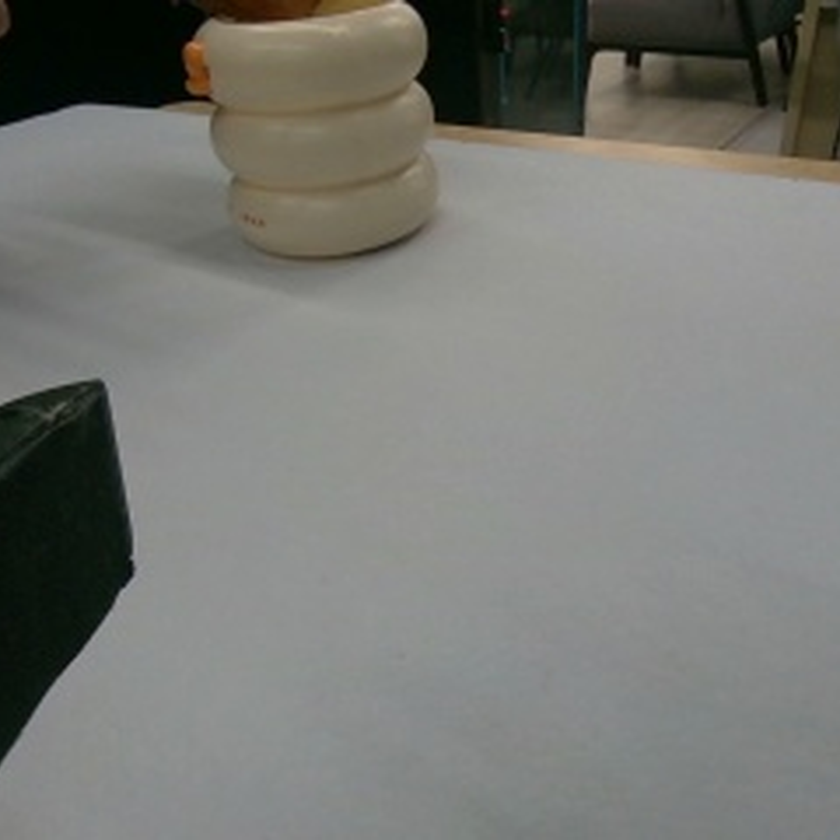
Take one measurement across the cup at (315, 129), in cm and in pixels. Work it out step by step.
Physical span ~ 9.8 cm
Edge pixels: (212, 138), (431, 119)
Apparent span = sqrt((431 - 212)**2 + (138 - 119)**2) = 220 px
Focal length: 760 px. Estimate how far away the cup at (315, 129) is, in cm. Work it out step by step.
Distance = focal length * physical span / apparent span = 760 * 9.8 / 220 = 33.9 cm
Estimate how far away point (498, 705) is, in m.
0.16
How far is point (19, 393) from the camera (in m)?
0.28
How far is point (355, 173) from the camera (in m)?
0.33
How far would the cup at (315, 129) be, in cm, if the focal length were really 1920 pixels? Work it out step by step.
Distance = focal length * physical span / apparent span = 1920 * 9.8 / 220 = 85.5 cm
